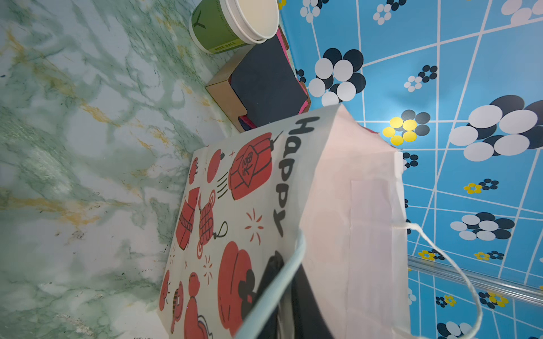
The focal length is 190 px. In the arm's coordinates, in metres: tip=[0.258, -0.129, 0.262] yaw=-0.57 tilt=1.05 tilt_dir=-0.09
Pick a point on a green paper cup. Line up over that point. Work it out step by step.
Green paper cup: pixel (229, 24)
Where the gripper would land: (107, 197)
Offset right in the image ≈ 0.104 m
Offset up in the image ≈ 0.209 m
Image right, in the arm's axes = (cos(yaw), sin(yaw)) = (cos(-0.57), sin(-0.57)) = (0.842, -0.540)
Image up, in the arm's axes = (-sin(yaw), cos(yaw)) = (0.540, 0.842)
Move = offset right · image right + offset up · image up = 0.104 · (0.842, -0.540) + 0.209 · (0.540, 0.842) = (0.200, 0.120) m
Target = tip + move = (0.258, -0.129) + (0.200, 0.120) = (0.458, -0.009) m
Length of the move = √(0.200² + 0.120²) = 0.233 m
Lined up before the move (within 0.02 m)? 0.233 ≥ 0.02, so no
